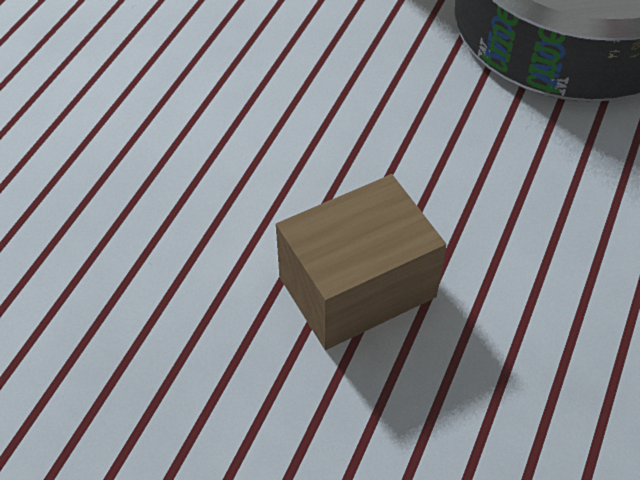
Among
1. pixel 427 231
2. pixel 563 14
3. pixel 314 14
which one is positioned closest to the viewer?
pixel 427 231

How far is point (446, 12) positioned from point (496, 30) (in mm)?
42

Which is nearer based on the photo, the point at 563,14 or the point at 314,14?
the point at 563,14

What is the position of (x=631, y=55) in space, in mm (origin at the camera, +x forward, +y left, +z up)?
(282, -98, 58)

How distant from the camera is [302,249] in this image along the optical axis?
23.5cm

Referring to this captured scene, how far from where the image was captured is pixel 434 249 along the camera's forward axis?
0.235 meters

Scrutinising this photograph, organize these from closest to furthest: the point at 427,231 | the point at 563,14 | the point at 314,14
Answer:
the point at 427,231
the point at 563,14
the point at 314,14

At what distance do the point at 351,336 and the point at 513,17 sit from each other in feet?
0.382

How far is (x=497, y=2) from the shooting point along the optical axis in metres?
0.286

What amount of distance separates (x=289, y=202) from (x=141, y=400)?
7.7cm

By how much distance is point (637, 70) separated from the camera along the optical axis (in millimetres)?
288

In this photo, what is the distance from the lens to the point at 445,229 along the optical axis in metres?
0.271

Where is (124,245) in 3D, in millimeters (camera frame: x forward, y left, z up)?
(268, 58, -2)

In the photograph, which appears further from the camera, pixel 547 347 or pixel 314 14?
pixel 314 14

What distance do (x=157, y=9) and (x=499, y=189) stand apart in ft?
0.476

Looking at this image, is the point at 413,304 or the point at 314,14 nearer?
the point at 413,304

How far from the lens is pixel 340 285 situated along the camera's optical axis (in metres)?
0.228

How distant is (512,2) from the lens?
0.929 ft

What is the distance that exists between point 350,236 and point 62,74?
0.135 metres

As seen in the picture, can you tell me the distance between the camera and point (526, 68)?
0.294 metres

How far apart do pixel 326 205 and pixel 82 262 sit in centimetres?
7.6

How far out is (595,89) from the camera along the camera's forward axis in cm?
29.3

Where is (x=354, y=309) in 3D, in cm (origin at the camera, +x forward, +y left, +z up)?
(23.7, -0.9, -1.8)
